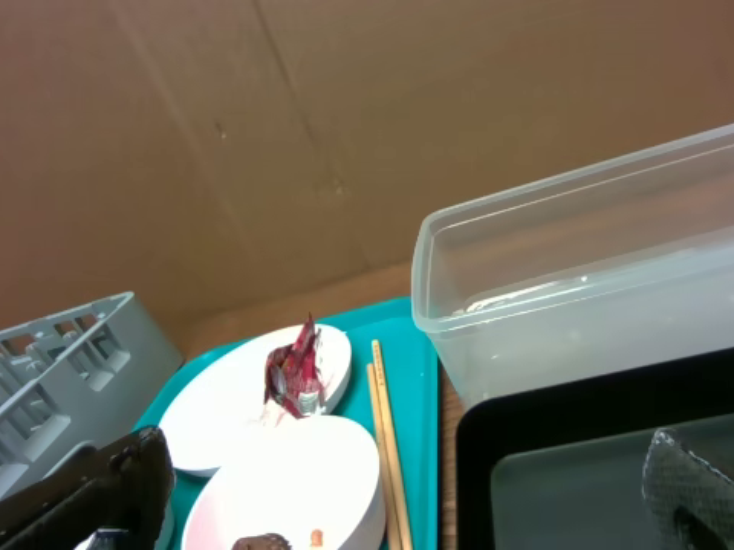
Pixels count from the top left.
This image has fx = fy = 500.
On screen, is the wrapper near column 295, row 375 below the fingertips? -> No.
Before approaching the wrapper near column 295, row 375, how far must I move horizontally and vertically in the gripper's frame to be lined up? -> 0.095 meters to the left, 0.183 meters down.
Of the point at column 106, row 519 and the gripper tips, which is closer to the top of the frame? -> The gripper tips.
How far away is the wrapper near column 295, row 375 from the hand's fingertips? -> 0.345 meters.
